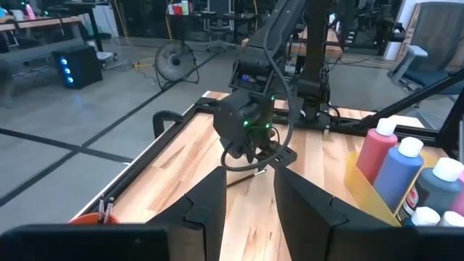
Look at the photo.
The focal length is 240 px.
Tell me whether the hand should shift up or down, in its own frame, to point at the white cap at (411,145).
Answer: down
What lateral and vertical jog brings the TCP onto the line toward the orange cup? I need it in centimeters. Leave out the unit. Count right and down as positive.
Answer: (-19.9, 15.4)
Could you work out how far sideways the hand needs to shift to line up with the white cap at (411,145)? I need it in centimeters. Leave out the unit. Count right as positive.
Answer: 26.9
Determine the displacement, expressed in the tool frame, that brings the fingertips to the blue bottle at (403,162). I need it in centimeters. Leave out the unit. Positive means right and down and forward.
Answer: (25.6, 11.4, 23.2)
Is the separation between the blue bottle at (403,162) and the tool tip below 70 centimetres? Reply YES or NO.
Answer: YES.
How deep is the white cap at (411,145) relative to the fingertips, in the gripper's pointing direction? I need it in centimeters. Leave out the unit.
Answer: 24.1
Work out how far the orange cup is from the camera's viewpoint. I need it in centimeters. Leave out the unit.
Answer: 30.4
